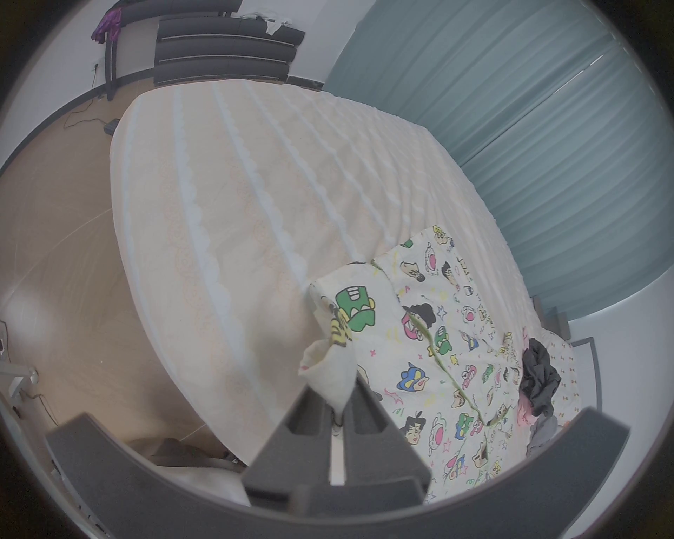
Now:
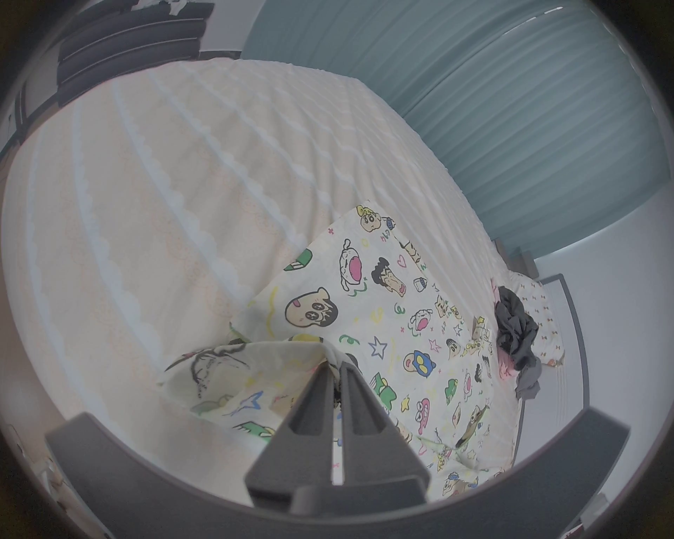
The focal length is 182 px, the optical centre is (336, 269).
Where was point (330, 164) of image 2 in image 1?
[409, 198]
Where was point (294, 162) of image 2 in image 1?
[388, 190]
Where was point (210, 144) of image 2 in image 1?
[337, 162]
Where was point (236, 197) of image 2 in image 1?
[356, 202]
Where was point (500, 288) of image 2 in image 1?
[531, 340]
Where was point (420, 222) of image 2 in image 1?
[467, 256]
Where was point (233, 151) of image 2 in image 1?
[352, 172]
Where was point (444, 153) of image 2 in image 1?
[494, 205]
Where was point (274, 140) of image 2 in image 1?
[375, 172]
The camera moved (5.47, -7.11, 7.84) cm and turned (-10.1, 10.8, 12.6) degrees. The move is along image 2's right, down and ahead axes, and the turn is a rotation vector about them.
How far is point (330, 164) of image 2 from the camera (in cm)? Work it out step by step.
Match in image 1: (409, 198)
Lens distortion: too large to triangulate
Depth by eye ≈ 26.0 cm
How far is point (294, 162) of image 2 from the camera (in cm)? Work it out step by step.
Match in image 1: (388, 190)
Lens distortion: too large to triangulate
Depth by eye ≈ 22.1 cm
